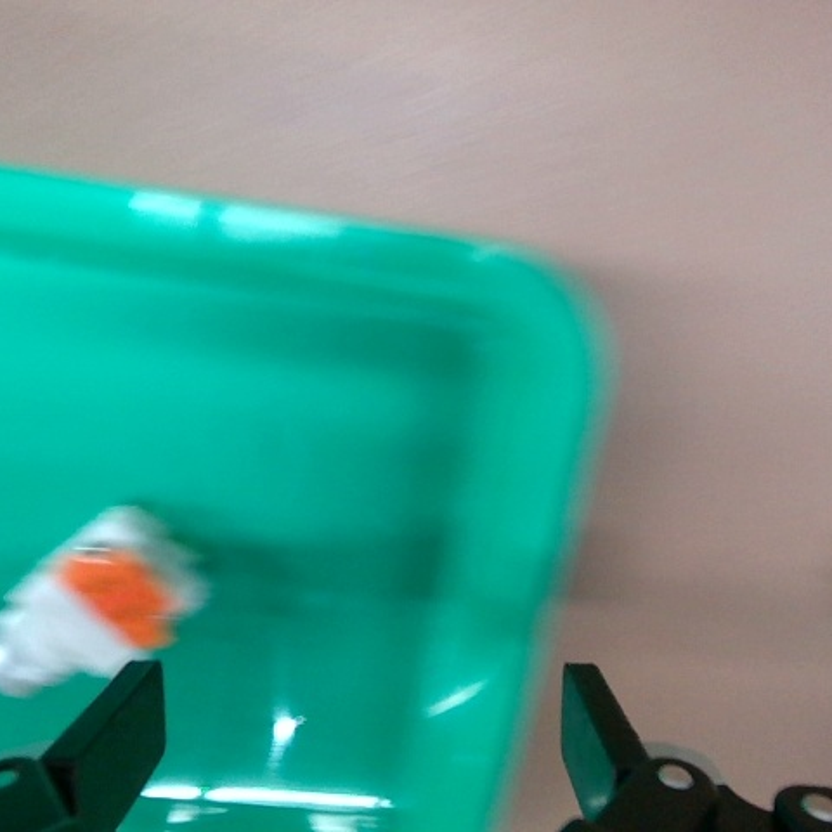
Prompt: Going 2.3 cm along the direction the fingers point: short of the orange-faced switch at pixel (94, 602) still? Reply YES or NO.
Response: YES

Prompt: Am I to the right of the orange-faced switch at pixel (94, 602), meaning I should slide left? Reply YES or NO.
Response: YES

